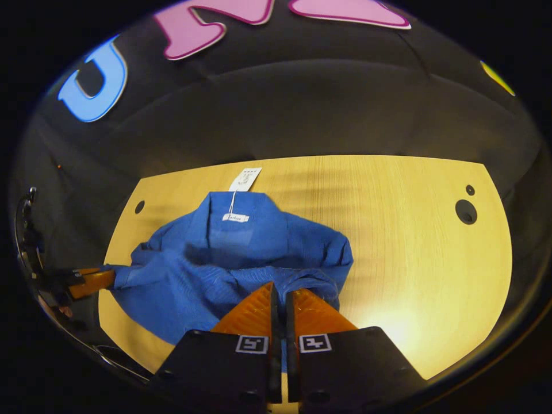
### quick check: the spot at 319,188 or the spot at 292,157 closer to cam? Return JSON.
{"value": "spot at 319,188"}

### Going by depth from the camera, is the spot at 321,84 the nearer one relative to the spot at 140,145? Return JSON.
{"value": true}

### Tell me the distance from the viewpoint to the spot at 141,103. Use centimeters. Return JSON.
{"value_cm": 23.8}

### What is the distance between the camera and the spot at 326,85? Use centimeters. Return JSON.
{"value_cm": 20.8}

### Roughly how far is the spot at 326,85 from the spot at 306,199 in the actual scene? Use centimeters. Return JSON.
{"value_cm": 22.3}

